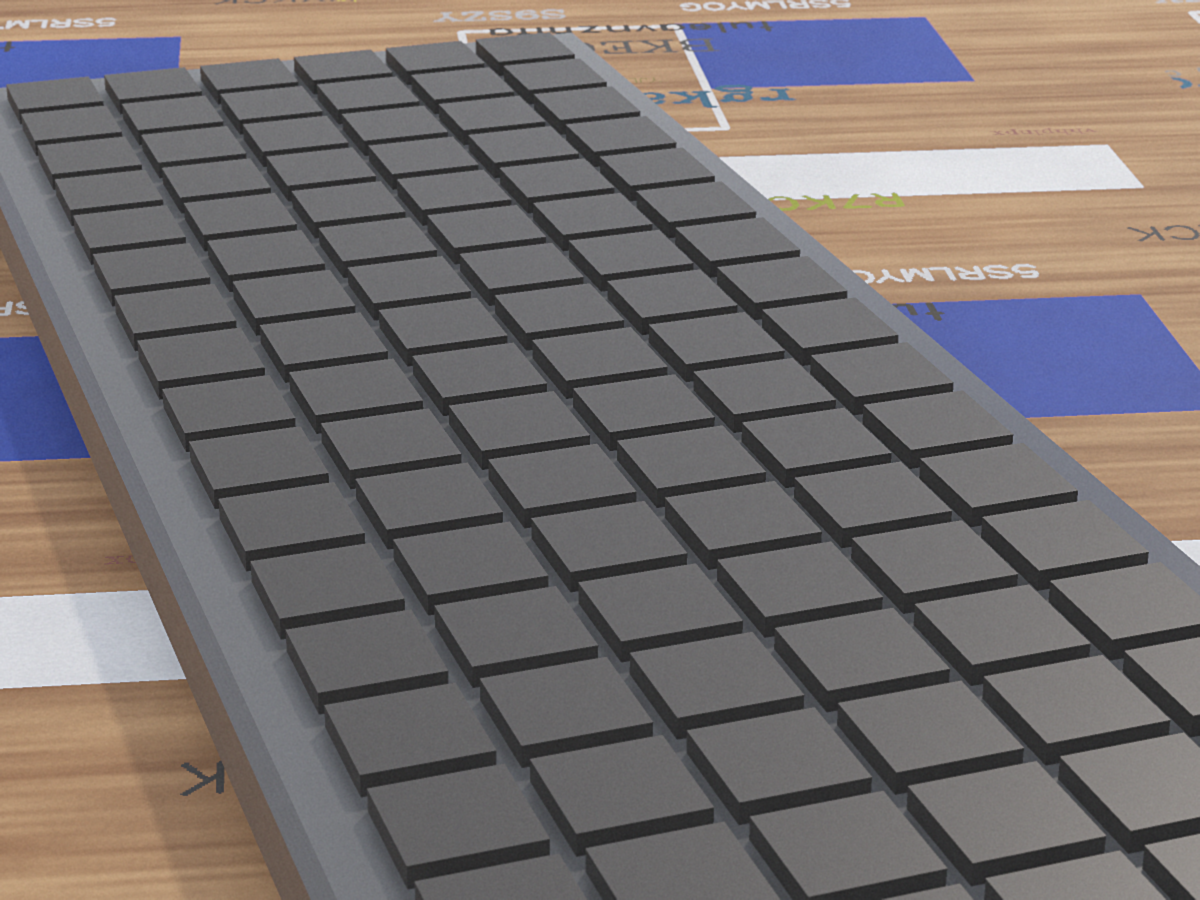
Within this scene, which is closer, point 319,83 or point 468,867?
point 468,867

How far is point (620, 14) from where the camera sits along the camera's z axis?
63.3cm

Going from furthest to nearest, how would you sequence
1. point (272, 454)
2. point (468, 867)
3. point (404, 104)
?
point (404, 104), point (272, 454), point (468, 867)

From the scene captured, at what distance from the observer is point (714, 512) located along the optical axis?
0.364 meters

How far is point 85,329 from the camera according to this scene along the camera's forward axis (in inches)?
16.80

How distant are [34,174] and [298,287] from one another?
8.1 cm

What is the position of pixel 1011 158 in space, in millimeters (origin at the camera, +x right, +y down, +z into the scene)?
(82, -58, 545)

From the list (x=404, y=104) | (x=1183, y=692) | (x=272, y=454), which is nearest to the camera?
(x=1183, y=692)

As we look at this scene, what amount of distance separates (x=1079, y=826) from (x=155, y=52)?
1.201 ft

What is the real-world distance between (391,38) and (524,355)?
21.4 cm

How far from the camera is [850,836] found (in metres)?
0.294

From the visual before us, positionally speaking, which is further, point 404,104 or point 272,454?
point 404,104

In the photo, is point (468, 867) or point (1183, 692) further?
point (1183, 692)

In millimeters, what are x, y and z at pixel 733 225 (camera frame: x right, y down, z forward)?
(23, -38, 462)

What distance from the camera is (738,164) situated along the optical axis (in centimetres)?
54.0

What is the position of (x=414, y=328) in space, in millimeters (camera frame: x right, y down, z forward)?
(-29, -19, 420)

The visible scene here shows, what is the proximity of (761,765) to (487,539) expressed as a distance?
0.064m

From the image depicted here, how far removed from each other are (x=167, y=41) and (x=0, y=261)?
135mm

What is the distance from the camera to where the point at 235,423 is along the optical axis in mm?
389

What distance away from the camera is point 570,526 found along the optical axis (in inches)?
14.18

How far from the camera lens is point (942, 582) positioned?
347 millimetres

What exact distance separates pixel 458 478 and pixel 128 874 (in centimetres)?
8.1

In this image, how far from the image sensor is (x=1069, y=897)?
0.933 feet
